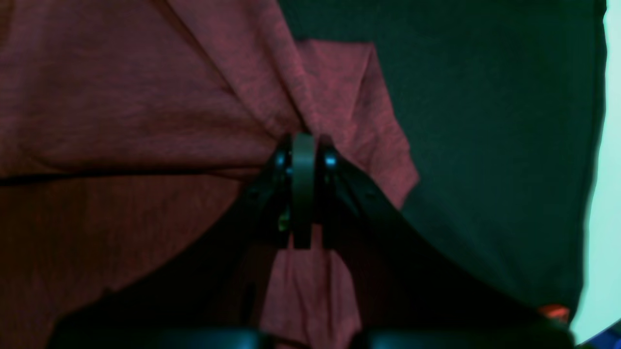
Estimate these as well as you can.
- How far is the spot at [192, 226] from me, looking through this camera, in m? Reply in plain English.
- Approximately 0.12 metres.
- For the log: distance between the spot at [303, 40] and the spot at [192, 226], in m? Reply in plain English.
- About 0.10 metres.
- Let me know the depth of the spot at [193, 40]. [m] Reply in plain English.
- Maybe 0.12 metres.
- Any idea how far the spot at [245, 132] is from the spot at [193, 40], in m? Reply in plain English.
- Roughly 0.05 metres.
- What's the distance to the spot at [532, 27] from the camera position, in m? Reply in plain English.
- Around 0.16 metres.
- How far is the spot at [245, 132] from me, looking through this camera, in m? Reply in plain English.
- About 0.12 metres from the camera.
- Kindly provide the distance between the spot at [532, 27] and the spot at [101, 265]. [m] Reply in plain English.
- I get 0.26 metres.
